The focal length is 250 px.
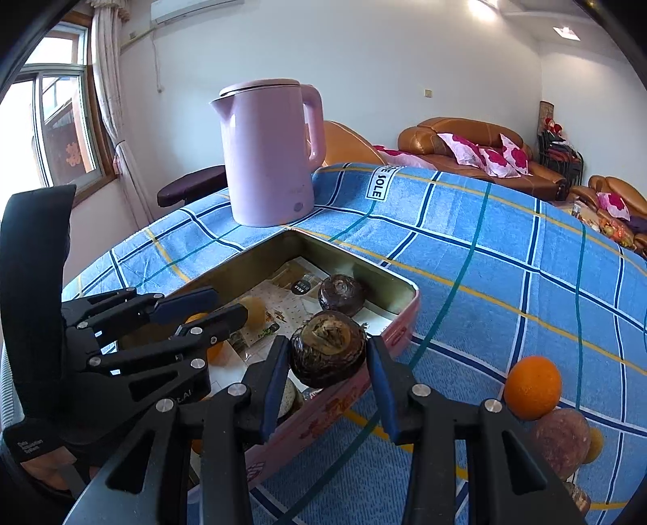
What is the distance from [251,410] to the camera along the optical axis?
0.07 metres

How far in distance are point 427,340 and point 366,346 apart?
9.1 centimetres

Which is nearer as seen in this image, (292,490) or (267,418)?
(267,418)

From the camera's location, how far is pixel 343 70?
1623 mm

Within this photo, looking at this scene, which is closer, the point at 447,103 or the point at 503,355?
the point at 503,355

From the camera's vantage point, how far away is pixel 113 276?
26.5cm

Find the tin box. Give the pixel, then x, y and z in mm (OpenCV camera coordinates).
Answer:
(404, 319), at (49, 26, 147)

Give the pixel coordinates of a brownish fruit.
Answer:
[560,438]

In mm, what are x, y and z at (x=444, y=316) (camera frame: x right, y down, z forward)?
(101, 33, 195)

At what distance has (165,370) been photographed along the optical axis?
0.288 feet

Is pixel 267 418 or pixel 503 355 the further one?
pixel 503 355

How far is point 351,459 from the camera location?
11.7cm

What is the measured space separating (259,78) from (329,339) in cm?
224.2

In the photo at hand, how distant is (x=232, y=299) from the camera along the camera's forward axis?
0.23 m

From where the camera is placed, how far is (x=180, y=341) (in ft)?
0.36

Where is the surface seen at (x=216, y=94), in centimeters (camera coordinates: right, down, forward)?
(-90.1, -150.0, 146.0)

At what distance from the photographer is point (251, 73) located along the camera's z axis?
144.4 centimetres

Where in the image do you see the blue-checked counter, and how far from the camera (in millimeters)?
[506,275], 224 millimeters

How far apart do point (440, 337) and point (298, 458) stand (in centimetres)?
13.8

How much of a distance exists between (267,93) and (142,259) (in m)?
0.29
